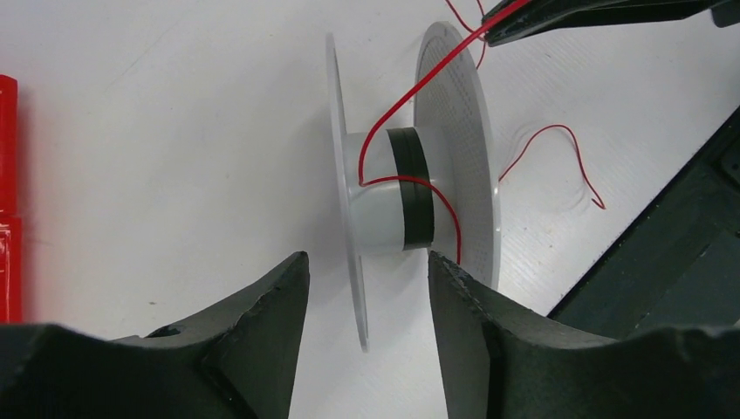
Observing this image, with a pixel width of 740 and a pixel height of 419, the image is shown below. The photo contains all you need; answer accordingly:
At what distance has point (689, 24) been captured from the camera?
0.359 metres

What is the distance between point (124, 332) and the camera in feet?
1.148

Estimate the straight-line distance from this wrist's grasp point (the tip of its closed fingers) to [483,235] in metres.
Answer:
0.062

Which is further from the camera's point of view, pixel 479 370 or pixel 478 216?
pixel 478 216

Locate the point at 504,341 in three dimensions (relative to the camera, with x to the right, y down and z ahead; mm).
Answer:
(24, 22, 66)

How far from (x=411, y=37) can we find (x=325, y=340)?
302mm

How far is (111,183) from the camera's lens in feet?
1.164

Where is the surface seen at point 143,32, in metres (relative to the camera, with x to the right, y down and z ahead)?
(-0.221, -0.181, 0.361)

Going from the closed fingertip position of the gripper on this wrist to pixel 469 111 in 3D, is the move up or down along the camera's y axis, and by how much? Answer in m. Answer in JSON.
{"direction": "up", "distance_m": 0.067}

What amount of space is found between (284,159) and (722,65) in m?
0.438

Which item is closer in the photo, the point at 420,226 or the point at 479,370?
the point at 479,370

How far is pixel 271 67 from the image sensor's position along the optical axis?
360 mm

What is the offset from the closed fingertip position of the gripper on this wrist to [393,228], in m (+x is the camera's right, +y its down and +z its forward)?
(0.015, -0.012, 0.072)

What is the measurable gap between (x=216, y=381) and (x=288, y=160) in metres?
0.311

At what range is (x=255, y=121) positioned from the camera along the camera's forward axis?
35.8 centimetres

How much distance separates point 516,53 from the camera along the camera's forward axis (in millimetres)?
359

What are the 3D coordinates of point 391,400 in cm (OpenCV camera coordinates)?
(2.0, 17.1, 35.1)

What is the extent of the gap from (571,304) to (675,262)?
11.0 centimetres

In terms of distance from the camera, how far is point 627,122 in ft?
1.169

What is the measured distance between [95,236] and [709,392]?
43.2cm

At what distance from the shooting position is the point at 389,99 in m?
0.359

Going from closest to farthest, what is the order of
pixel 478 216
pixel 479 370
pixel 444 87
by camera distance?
pixel 479 370 < pixel 478 216 < pixel 444 87

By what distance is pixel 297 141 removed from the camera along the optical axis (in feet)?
1.172

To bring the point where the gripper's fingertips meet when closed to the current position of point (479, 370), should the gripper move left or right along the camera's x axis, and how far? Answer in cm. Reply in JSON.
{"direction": "right", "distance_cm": 2.5}

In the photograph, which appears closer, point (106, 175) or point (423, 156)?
point (423, 156)

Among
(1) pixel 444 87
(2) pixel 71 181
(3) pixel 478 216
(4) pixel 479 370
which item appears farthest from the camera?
(2) pixel 71 181

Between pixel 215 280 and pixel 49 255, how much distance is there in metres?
0.158
